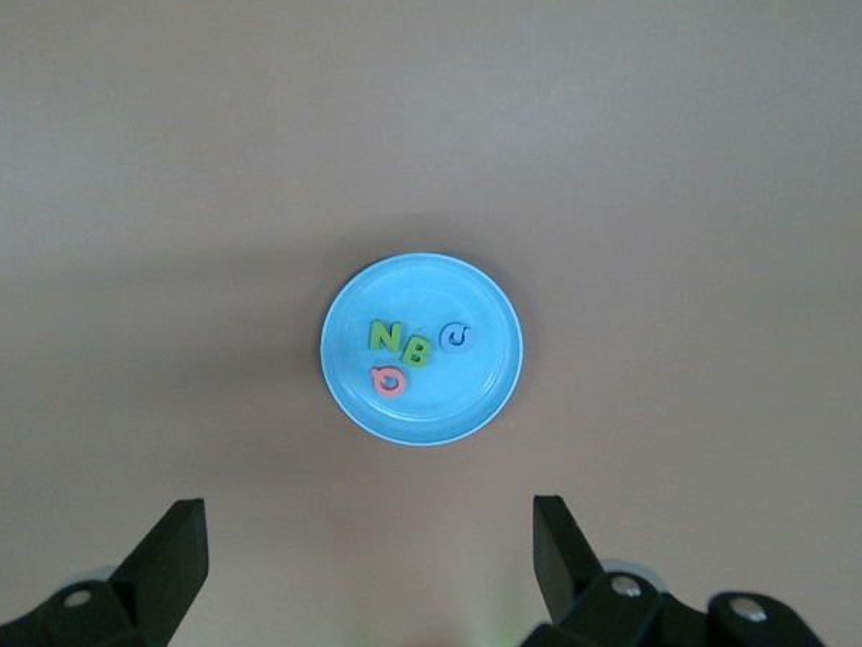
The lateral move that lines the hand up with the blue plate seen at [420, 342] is 0.029 m right.
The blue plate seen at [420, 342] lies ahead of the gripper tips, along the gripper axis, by 0.395 m.
